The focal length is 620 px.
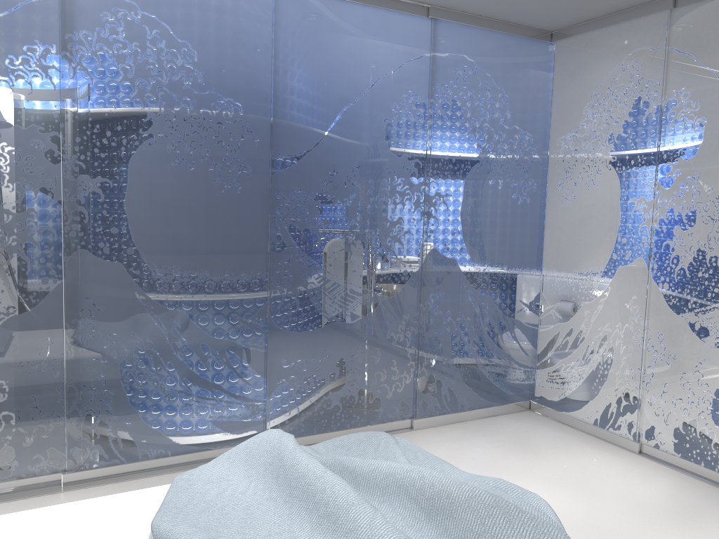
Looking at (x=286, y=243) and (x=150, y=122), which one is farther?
(x=286, y=243)

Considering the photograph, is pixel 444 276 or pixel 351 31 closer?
pixel 351 31

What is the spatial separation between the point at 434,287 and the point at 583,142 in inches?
55.2

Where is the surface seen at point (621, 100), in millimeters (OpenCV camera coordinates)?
(1649, -1066, 3914)

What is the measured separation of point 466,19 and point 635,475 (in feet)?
9.75

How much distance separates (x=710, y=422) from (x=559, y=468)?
2.84 ft

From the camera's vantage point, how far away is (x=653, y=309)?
3778mm

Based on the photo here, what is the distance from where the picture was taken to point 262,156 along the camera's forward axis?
3522 millimetres

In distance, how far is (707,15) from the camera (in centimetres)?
345

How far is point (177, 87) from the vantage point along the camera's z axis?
3.26 metres

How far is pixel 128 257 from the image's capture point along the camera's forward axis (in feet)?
10.6

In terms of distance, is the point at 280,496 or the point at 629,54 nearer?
the point at 280,496

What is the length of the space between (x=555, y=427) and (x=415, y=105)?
2.39 m

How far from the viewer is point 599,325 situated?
13.5 feet

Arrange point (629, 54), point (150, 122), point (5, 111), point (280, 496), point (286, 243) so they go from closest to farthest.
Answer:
point (280, 496) < point (5, 111) < point (150, 122) < point (286, 243) < point (629, 54)

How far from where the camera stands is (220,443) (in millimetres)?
3570

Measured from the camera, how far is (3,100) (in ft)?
9.54

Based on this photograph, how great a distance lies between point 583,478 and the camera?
349 cm

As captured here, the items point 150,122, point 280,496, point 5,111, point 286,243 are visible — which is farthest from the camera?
point 286,243

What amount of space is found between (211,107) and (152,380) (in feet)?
4.94

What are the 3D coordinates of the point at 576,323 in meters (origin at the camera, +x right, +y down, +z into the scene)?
(1.49, 0.37, 4.26)

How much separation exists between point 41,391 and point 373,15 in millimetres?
2787

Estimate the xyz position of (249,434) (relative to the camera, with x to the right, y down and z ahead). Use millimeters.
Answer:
(-644, 966, 3652)
